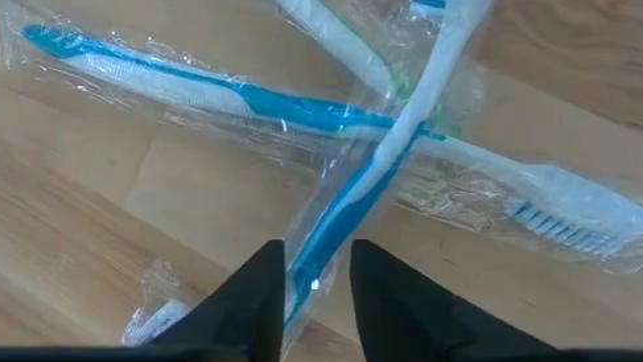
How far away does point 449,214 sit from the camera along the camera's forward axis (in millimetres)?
123

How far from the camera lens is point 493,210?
12.1 cm

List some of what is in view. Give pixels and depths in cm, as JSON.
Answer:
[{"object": "blue-and-white toothbrush", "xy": [416, 94], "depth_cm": 11.4}]

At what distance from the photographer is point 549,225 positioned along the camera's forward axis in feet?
0.392

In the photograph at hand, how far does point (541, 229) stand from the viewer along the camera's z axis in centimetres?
12.0

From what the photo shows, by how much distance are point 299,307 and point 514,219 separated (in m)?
0.065

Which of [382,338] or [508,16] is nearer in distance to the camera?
[382,338]

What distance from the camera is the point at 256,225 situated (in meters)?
0.129

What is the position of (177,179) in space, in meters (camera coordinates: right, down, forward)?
(-0.046, -0.001, 0.132)

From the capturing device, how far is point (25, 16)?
0.136m

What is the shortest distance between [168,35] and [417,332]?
4.44 inches

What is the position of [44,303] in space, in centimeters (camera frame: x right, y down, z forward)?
(-9.6, 4.3, 14.0)

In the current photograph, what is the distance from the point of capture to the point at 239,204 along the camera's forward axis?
0.130m

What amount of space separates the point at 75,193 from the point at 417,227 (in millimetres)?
111

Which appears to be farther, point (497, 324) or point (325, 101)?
point (325, 101)

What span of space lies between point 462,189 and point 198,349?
10.1cm

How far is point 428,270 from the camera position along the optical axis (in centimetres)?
12.4
